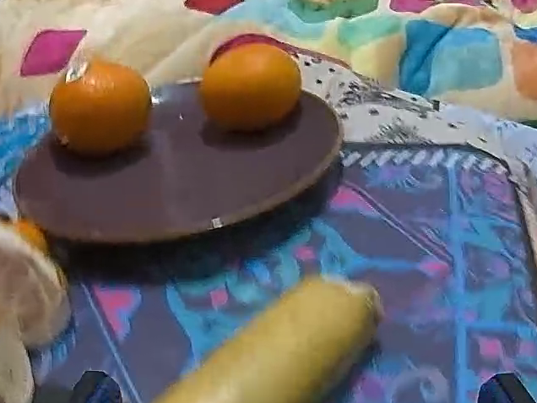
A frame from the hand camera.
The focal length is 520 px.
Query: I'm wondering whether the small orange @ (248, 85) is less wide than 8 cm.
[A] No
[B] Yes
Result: [B] Yes
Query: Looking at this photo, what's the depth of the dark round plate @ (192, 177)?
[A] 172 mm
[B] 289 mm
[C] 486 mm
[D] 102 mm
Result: [B] 289 mm
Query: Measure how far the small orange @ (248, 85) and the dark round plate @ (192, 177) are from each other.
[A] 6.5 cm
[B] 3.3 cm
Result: [A] 6.5 cm
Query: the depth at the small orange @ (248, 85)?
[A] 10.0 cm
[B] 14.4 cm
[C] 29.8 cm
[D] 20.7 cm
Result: [C] 29.8 cm
